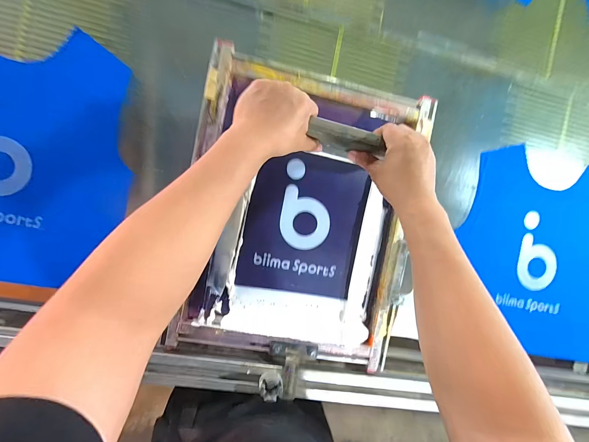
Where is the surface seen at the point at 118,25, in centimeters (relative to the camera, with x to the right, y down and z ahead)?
(-29.7, -32.8, 46.6)

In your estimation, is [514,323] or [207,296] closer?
[207,296]

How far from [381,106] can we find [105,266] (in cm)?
46.9

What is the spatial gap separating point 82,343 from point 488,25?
0.764 m

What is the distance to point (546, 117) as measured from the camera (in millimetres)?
568

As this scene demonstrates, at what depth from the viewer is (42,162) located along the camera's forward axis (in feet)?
1.488

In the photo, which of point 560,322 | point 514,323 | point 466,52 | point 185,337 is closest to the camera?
point 185,337

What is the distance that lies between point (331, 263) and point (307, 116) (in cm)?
27.0

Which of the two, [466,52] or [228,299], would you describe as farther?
[466,52]

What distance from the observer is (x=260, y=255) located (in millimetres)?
499

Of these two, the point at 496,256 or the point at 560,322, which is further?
the point at 560,322

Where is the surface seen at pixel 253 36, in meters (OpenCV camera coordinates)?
(-0.074, -0.326, 0.492)

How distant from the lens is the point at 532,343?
0.723 m

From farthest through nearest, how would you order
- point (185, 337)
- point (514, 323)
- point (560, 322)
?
point (514, 323) > point (560, 322) > point (185, 337)

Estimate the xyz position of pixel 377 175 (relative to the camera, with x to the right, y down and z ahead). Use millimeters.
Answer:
(113, -63, 385)

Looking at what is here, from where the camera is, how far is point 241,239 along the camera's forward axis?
49.0 centimetres

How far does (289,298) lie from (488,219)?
0.418 meters

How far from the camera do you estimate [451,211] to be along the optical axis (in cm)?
55.8

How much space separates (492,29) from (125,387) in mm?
772

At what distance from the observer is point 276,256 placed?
0.504 m

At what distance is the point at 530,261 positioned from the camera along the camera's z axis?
1.882 ft

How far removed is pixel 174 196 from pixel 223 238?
0.228m

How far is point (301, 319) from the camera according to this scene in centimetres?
51.2
